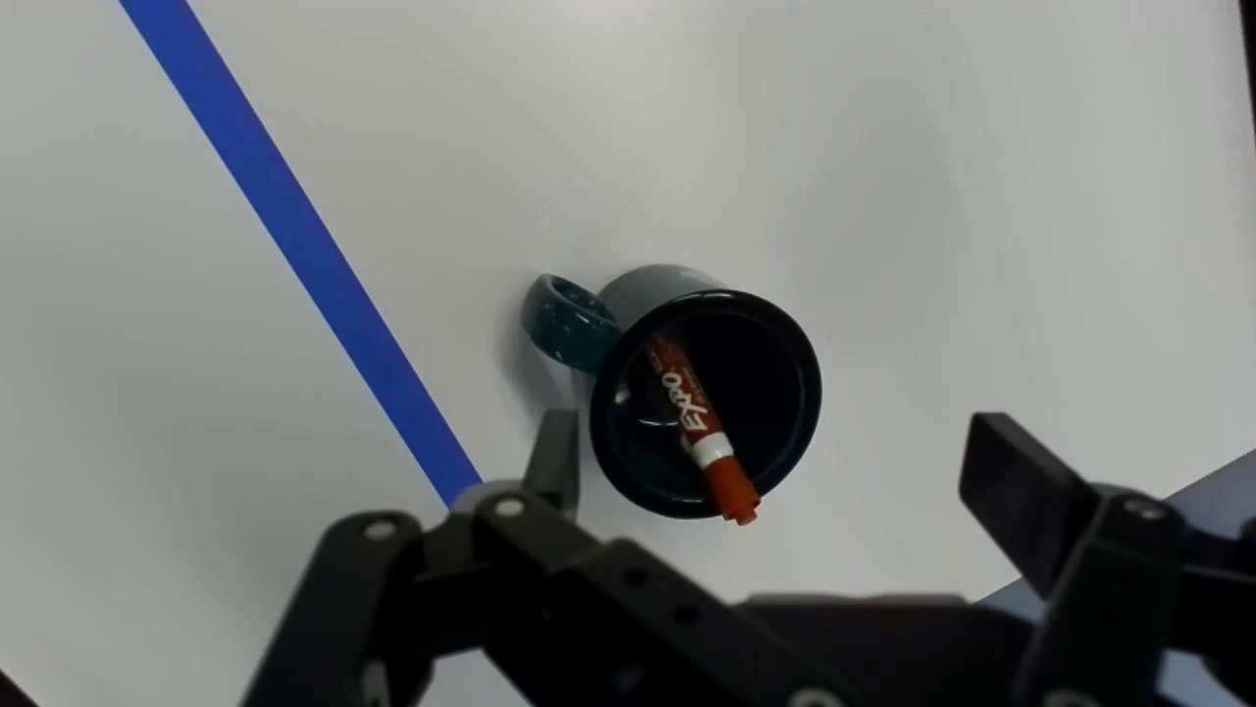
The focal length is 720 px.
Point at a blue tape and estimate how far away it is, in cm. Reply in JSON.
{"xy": [386, 359], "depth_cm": 37.0}
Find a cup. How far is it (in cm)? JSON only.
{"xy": [748, 347], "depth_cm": 33.4}
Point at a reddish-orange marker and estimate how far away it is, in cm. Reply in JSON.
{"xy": [734, 494], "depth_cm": 30.4}
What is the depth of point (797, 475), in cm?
43.5
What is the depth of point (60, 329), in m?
0.338
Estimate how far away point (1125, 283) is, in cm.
43.9
